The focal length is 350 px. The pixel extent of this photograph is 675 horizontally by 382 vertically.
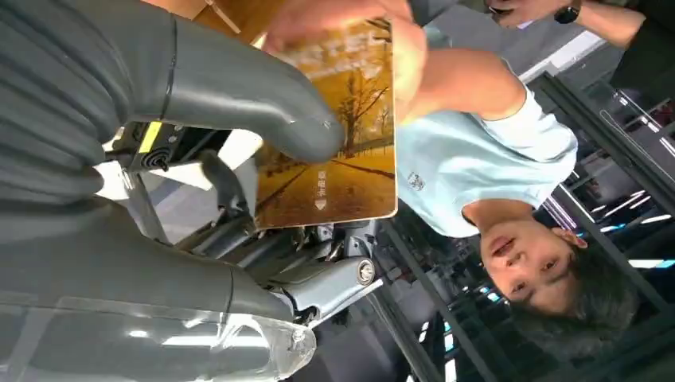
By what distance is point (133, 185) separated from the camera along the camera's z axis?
63.10 inches

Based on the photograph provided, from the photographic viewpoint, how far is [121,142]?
402 mm
